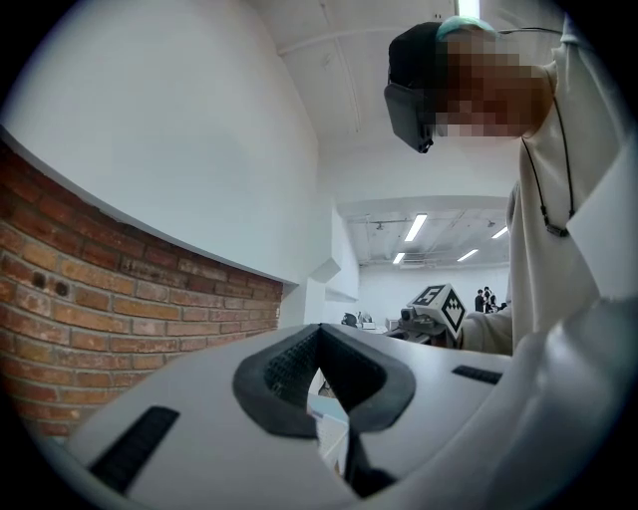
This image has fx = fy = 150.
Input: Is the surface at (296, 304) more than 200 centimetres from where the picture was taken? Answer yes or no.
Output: no
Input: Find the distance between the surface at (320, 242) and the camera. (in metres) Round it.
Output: Approximately 1.00 metres.
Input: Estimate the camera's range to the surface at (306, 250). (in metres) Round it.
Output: 1.02 metres.
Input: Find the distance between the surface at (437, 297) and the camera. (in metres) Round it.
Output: Depth: 0.21 metres.
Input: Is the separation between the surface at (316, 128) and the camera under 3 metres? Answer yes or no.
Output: yes
